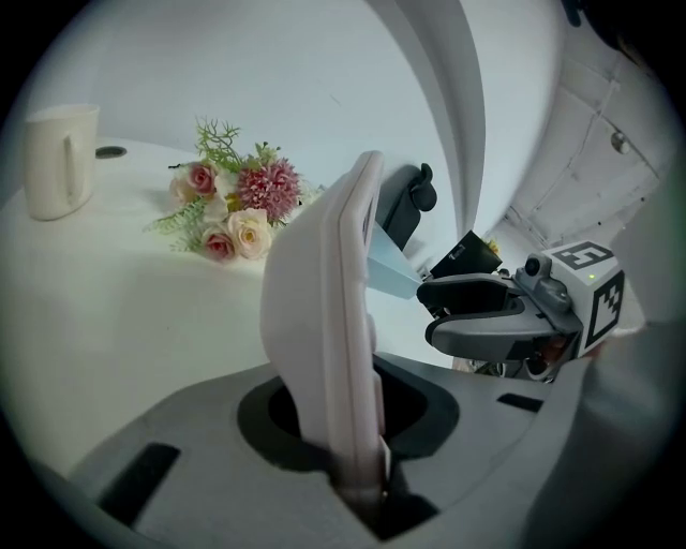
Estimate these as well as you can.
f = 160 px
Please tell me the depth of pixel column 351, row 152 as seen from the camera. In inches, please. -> roughly 19.4 inches
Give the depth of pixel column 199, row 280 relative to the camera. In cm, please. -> roughly 11.2 centimeters
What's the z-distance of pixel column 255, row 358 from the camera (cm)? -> roughly 10.4 centimeters
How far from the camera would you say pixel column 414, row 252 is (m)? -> roughly 1.751 meters
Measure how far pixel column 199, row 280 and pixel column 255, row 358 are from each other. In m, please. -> roughly 0.082 meters
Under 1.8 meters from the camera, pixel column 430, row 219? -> yes
